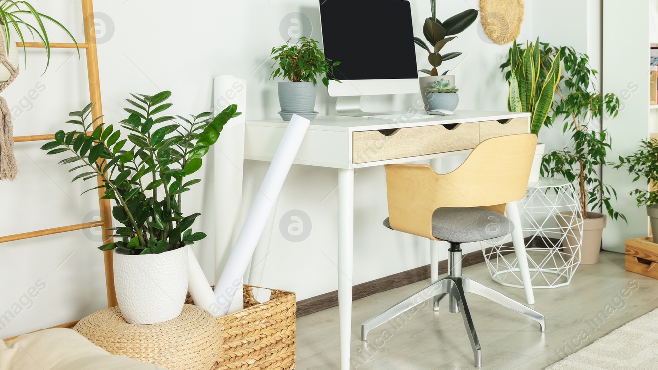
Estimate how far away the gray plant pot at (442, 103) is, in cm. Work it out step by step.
Opposite edges: (427, 101), (458, 101)
Physical size ≈ 13.6 cm
Apparent size = 458 - 427 = 31 px
Focal length ≈ 700 px
Distance from the camera = focal length * physical size / apparent size = 700 * 13.6 / 31 = 307.1 cm
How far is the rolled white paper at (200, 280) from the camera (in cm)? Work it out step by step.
Opposite edges: (187, 245), (223, 315)
Physical size ≈ 24.6 cm
Apparent size = sqrt((223 - 187)^2 + (315 - 245)^2) = 79 px
Distance from the camera = focal length * physical size / apparent size = 700 * 24.6 / 79 = 218.0 cm
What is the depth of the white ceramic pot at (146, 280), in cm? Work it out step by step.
Opposite edges: (150, 254), (150, 323)
Physical size ≈ 19.2 cm
Apparent size = 323 - 254 = 69 px
Distance from the camera = focal length * physical size / apparent size = 700 * 19.2 / 69 = 194.8 cm
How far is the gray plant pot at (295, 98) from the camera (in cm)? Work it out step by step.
Opposite edges: (279, 99), (315, 99)
Physical size ≈ 13.9 cm
Apparent size = 315 - 279 = 36 px
Distance from the camera = focal length * physical size / apparent size = 700 * 13.9 / 36 = 270.3 cm
